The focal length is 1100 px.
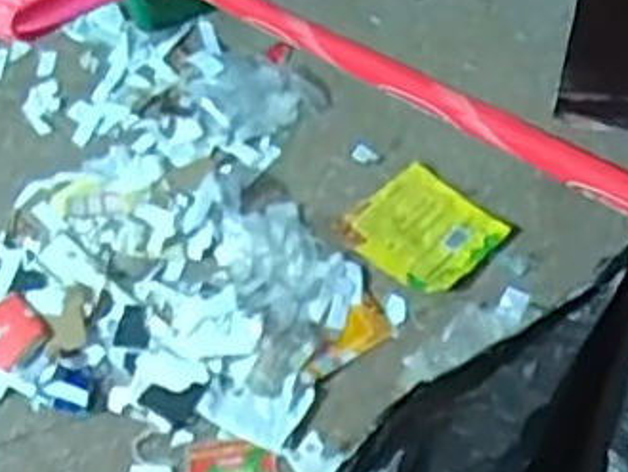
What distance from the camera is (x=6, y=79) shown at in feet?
6.07

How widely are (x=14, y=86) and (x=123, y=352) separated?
1.809 feet

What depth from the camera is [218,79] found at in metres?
1.80

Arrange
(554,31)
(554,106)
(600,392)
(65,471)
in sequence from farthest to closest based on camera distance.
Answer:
(554,31)
(554,106)
(65,471)
(600,392)

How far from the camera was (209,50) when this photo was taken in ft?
6.01

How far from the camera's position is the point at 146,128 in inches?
69.68

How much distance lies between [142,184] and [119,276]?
156 millimetres

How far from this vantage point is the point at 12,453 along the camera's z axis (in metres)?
1.52

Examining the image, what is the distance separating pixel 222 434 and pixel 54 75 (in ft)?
2.35

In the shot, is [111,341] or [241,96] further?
[241,96]

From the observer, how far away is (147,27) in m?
1.88

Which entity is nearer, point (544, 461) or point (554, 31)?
point (544, 461)

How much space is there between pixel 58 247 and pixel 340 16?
26.52 inches

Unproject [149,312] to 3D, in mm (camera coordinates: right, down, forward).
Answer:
(-234, 109, 1583)

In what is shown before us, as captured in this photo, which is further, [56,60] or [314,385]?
[56,60]

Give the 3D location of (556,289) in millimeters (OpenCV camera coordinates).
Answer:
(359, 79, 1610)

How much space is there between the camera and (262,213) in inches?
65.06

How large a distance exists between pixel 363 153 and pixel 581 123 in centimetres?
35.0

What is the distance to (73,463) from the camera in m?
1.51

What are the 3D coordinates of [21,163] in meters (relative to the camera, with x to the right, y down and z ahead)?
(-0.463, -0.116, 1.761)

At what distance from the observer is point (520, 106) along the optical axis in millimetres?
1854

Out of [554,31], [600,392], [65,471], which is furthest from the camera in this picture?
[554,31]

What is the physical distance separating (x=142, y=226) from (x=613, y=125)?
2.473 ft
